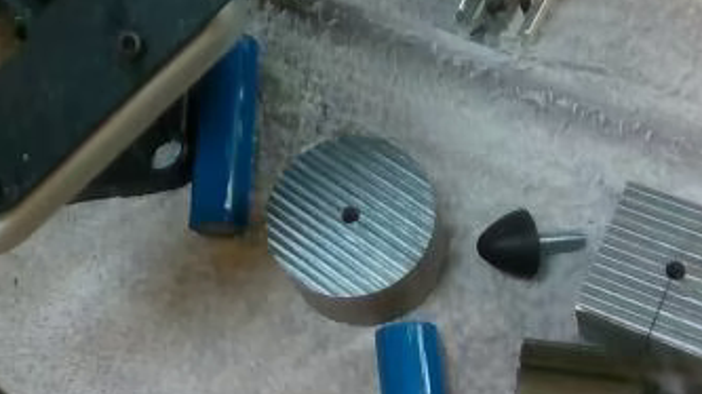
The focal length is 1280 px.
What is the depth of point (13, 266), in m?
0.41
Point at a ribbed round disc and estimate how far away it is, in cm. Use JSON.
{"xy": [351, 224], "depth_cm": 36.2}
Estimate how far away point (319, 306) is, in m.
0.38
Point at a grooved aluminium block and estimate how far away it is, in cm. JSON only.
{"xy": [673, 268], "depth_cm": 33.7}
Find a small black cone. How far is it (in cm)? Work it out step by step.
Location: (507, 247)
Opposite edges: (518, 279), (537, 227)
Span in pixels = √((537 − 518)² + (279 − 227)²) = 55 px
Actual span ≈ 1.6 cm
Distance from the camera = focal length × actual span / span in pixels = 1280 × 1.6 / 55 = 37.2 cm
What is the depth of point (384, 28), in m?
0.41
